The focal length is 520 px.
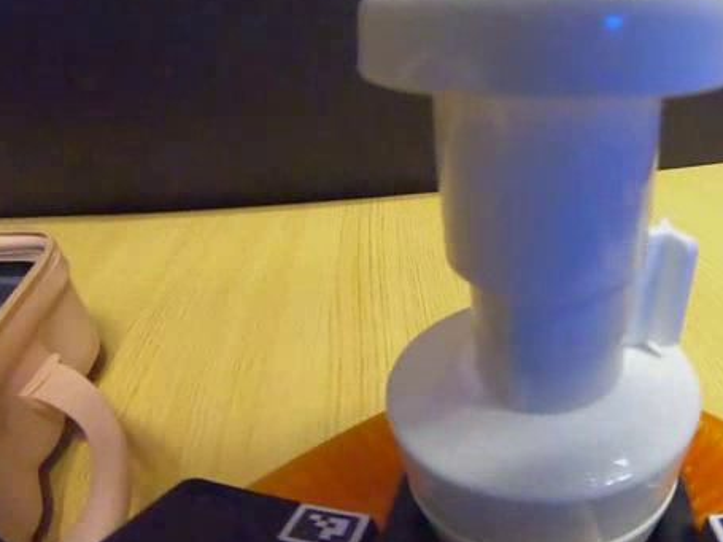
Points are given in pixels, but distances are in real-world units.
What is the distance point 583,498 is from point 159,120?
359mm

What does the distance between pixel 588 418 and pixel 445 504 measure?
32 millimetres

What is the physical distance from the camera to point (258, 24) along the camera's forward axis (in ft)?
0.96

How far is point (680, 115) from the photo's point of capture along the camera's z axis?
1.103 feet

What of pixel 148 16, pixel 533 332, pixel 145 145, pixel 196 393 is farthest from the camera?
pixel 145 145

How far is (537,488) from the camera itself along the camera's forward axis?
2.68 inches

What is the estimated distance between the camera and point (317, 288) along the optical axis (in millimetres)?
316

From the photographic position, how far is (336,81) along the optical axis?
318 mm

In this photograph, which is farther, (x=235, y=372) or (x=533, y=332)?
(x=235, y=372)

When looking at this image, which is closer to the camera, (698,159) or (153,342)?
(153,342)

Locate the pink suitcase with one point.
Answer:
(0,377)

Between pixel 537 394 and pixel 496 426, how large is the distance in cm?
1.0

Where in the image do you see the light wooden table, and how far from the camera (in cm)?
(245, 298), 31.3 cm

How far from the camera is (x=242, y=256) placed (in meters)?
0.35

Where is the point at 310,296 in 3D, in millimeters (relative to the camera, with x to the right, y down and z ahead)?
(-31, 18, 308)

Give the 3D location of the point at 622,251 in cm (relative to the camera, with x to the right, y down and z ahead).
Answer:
(2.9, -0.2, 5.3)

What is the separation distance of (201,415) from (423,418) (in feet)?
0.61

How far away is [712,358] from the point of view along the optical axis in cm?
21.2

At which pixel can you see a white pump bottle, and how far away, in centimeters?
(549, 298), 5.7 centimeters

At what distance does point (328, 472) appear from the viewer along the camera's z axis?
0.11 meters
